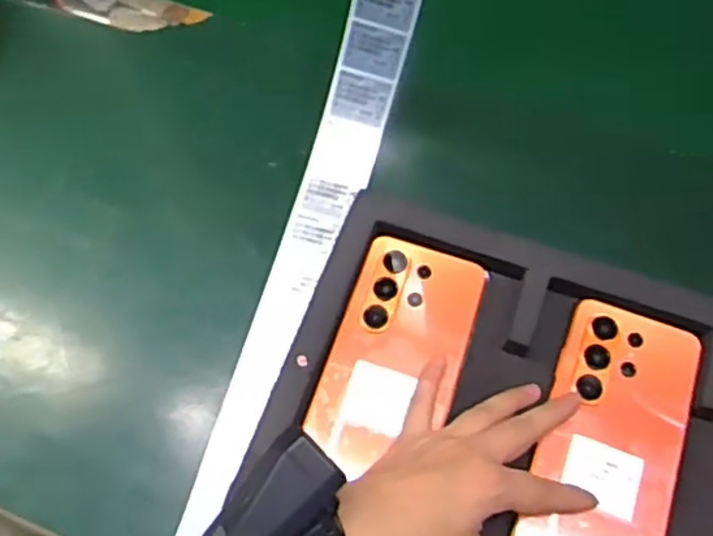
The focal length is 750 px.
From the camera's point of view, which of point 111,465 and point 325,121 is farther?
point 325,121

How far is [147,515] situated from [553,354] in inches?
10.36

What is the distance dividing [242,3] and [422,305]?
1.231m

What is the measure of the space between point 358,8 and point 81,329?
0.925 feet

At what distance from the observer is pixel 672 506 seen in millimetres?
425

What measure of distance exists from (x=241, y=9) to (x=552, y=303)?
49.67 inches

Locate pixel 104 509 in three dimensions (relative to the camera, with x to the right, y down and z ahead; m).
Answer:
(-0.150, 0.144, 0.453)

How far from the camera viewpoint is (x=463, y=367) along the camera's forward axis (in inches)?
18.20

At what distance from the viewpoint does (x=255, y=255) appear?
0.512 meters

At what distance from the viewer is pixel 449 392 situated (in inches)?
17.86

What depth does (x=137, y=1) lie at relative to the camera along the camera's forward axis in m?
0.606

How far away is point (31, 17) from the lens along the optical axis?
598mm

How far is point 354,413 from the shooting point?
44.9 centimetres

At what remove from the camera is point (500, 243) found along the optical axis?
48.4 centimetres

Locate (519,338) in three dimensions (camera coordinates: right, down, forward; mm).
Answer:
(99, 43, 456)

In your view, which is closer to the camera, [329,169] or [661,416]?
[661,416]

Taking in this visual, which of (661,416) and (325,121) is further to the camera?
(325,121)

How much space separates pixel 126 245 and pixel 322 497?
257 mm

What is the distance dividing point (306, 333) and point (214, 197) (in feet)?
0.453

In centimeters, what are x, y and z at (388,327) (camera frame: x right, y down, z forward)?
(2.0, 3.7, 47.2)

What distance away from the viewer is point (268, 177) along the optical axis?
53.5 cm
